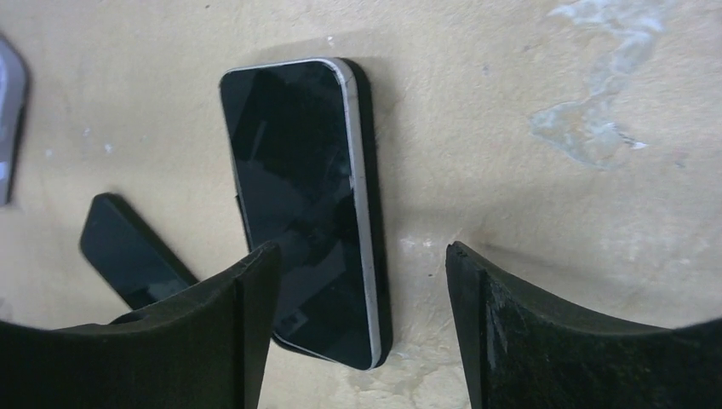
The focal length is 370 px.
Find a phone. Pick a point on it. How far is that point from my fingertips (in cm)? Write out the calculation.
Where the fingertips would meet: pixel (363, 248), depth ~ 15.0 cm
Phone: pixel (296, 102), depth ~ 15.0 cm
Forward = object depth - fingertip depth = 15.0 - 15.0 = 0.0 cm
Right of the fingertips ~ -2.7 cm
Down from the fingertips ~ -5.9 cm
Distance = sqrt(forward**2 + right**2 + down**2) = sqrt(0.0**2 + (-2.7)**2 + (-5.9)**2) = 6.5 cm
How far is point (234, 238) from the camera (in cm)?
21.5
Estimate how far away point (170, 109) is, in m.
0.206
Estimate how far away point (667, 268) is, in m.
0.131
